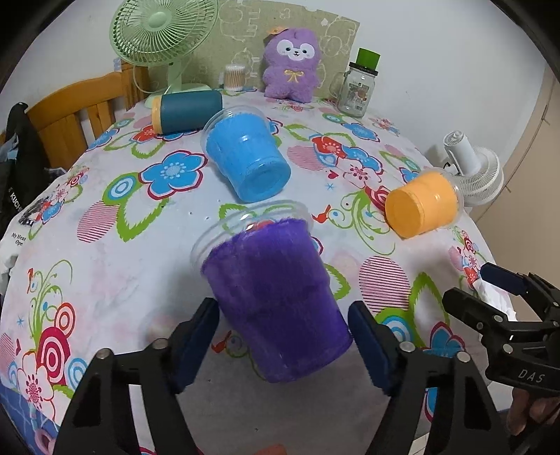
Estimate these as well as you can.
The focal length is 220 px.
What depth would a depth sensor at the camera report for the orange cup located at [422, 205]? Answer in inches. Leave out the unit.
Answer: 6.8
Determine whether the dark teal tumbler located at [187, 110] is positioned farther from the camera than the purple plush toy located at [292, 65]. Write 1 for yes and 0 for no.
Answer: 0
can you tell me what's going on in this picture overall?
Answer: a table is set with several colored cups lying on their sides, with a purple one nearest the camera. a plush toy, a small jar and a green fan sit toward the back. black robot parts reach in from the bottom and the right.
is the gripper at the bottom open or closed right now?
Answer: it's open, with its two black fingers spread apart.
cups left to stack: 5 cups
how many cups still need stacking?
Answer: 5 cups
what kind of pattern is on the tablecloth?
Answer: it has colorful flowers and swirls on a white background.
